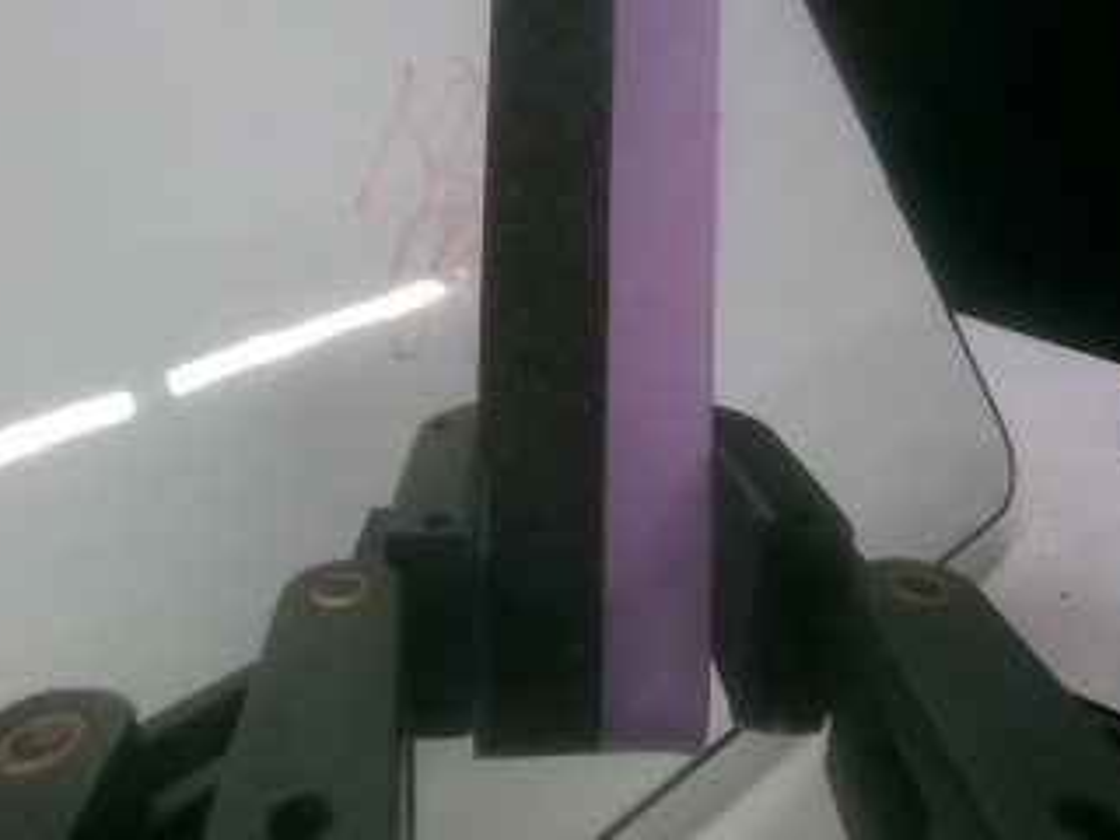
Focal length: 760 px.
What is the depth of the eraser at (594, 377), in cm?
8.6
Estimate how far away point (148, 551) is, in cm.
17.0
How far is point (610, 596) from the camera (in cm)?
8.4
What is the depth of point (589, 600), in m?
0.084
